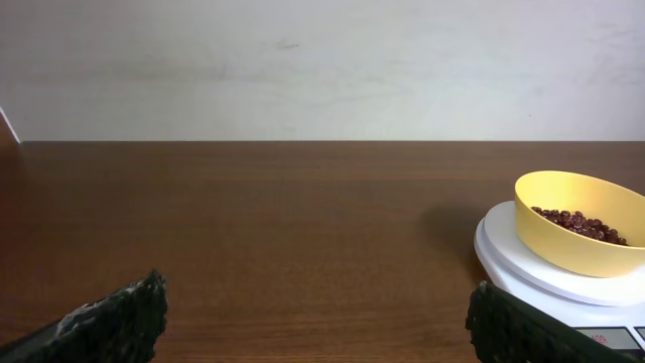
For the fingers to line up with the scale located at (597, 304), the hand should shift 22.7 centimeters to the right.
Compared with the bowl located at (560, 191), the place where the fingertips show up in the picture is lower.
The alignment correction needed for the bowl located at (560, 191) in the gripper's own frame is 25.2 centimeters to the right and 8.7 centimeters down.
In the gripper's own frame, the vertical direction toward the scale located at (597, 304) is down.
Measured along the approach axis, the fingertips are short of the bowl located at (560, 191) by 23.5 centimeters.
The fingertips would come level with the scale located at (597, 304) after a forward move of 12.6 centimeters.
